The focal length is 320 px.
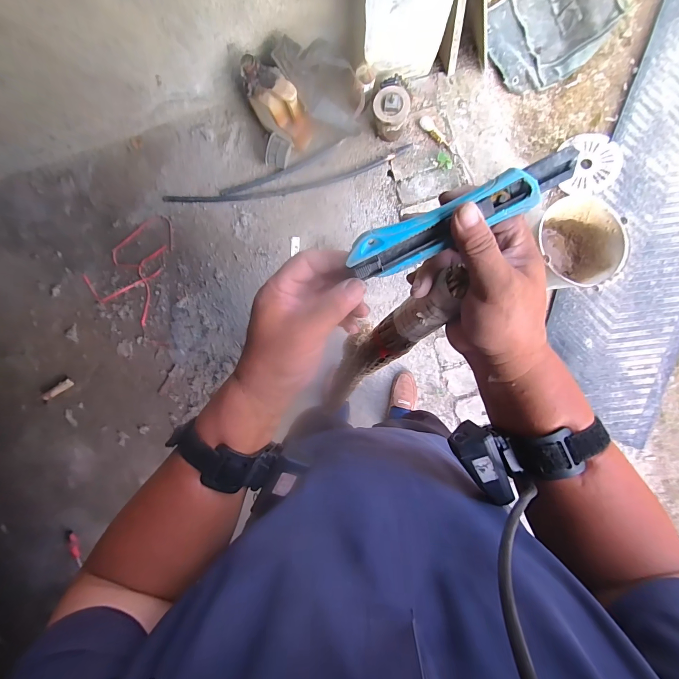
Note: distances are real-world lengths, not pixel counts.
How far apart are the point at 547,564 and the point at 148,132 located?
1.619m

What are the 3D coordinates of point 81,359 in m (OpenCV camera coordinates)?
(-1.030, 0.081, 1.295)

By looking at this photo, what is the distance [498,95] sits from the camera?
125.5 centimetres

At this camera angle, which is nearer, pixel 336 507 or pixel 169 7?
pixel 336 507

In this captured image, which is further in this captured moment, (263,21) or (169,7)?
(263,21)

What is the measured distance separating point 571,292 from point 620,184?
441mm

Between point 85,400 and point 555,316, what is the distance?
1893mm

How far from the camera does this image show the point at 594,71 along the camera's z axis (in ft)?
4.053

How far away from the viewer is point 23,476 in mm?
1298

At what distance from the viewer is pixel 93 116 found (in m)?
1.119

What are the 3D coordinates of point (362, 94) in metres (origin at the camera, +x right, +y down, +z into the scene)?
(0.078, -0.838, 1.108)

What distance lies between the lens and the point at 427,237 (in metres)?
0.236

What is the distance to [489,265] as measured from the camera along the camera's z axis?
0.216 meters

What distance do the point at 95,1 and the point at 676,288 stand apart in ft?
6.637

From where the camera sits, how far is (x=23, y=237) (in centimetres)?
125.3

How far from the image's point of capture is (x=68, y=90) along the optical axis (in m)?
1.003

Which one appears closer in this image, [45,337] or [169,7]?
[169,7]

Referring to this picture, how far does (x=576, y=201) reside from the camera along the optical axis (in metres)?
1.097

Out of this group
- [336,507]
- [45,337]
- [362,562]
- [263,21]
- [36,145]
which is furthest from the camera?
[45,337]

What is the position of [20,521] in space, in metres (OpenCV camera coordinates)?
(-1.310, 0.748, 1.331)

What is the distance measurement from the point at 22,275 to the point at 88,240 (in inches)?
11.81

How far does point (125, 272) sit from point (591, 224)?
1721 mm

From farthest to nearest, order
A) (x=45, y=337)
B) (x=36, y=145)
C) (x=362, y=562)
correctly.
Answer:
(x=45, y=337)
(x=36, y=145)
(x=362, y=562)
